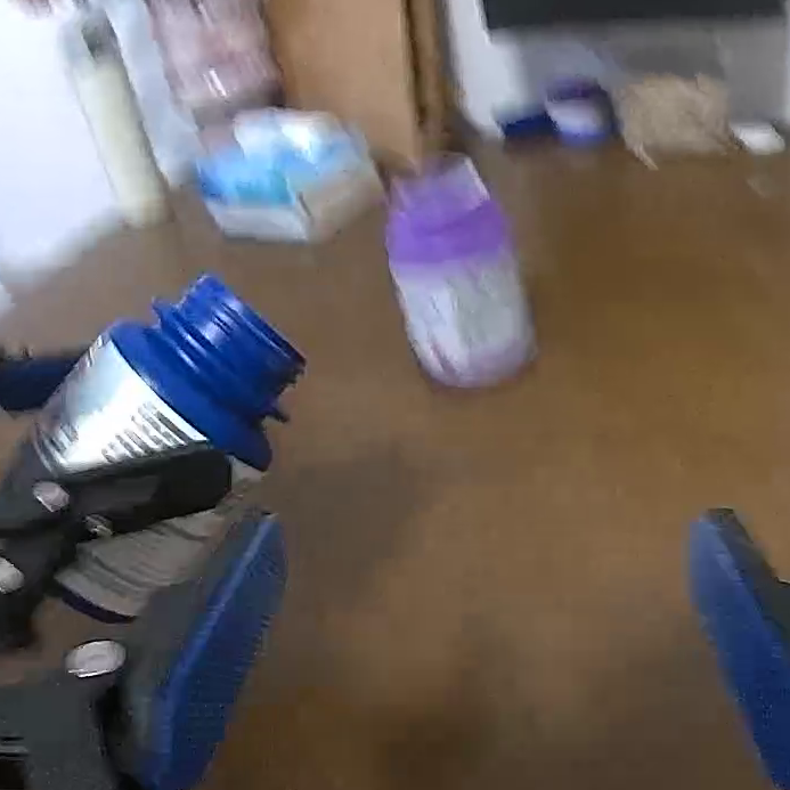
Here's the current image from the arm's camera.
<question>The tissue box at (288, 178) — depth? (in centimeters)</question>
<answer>54.7</answer>
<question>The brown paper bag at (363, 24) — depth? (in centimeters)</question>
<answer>62.3</answer>
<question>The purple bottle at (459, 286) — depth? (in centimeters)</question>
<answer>33.5</answer>
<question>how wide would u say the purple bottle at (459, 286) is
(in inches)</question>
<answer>2.5</answer>
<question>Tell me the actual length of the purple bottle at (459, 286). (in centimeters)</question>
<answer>11.5</answer>
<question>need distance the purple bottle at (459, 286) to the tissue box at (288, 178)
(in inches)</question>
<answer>10.9</answer>
